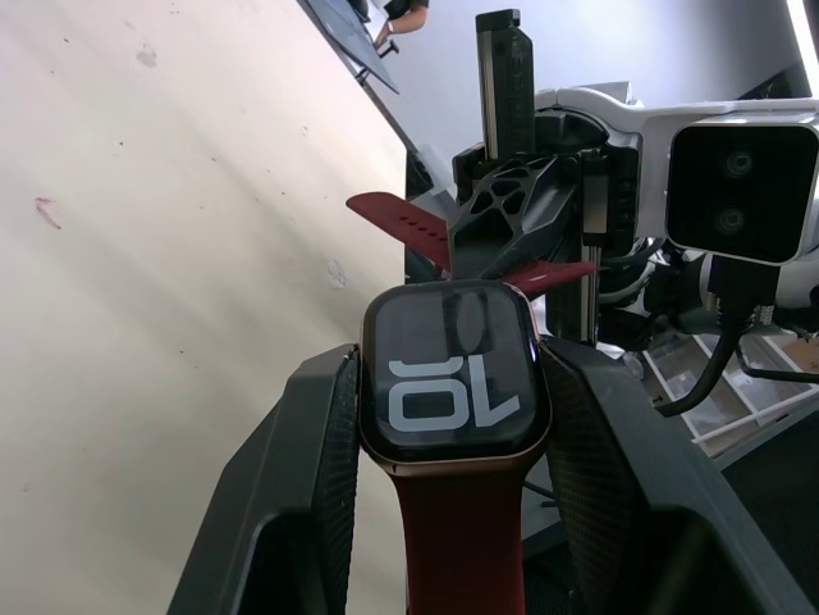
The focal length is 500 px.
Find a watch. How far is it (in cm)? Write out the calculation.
Position in the image: (453, 396)
Edge pixels: (365, 447), (543, 447)
Size in the image = 543 - 365 = 178 px
Physical size ≈ 2.9 cm
Distance from the camera = focal length · physical size / size in the image = 500 · 2.9 / 178 = 8.1 cm
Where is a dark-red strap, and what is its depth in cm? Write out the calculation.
Position in the image: (462, 519)
Edge pixels: (406, 545), (520, 543)
Size in the image = √((520 - 406)² + (545 - 543)²) = 114 px
Physical size ≈ 2.1 cm
Distance from the camera = focal length · physical size / size in the image = 500 · 2.1 / 114 = 9.2 cm
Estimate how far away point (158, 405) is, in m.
0.16
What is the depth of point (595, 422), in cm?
6.8
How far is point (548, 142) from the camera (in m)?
0.17
